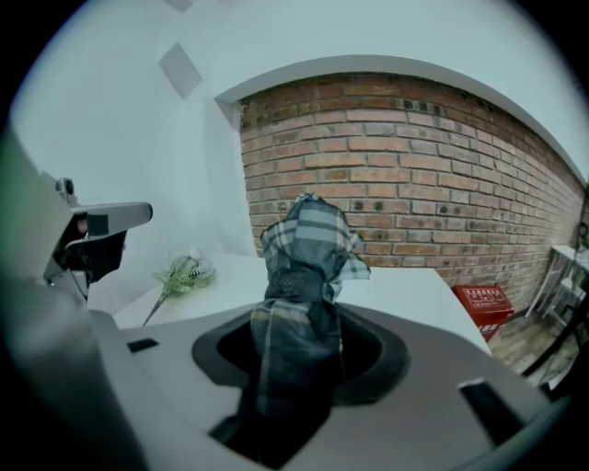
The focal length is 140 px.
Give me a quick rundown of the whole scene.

A dark plaid fabric item is bunched up in front of the camera, over a white table with a flower on its left side. Behind it are a white wall and a recessed brick wall. A red box or crate sits on the floor to the right, near a white stand or table.

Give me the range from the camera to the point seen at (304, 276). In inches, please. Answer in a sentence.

I'd estimate 3.3 in.

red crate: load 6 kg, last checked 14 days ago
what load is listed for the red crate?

6 kg

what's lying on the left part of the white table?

A flower with green foliage

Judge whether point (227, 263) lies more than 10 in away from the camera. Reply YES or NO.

YES

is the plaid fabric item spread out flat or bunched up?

Bunched up

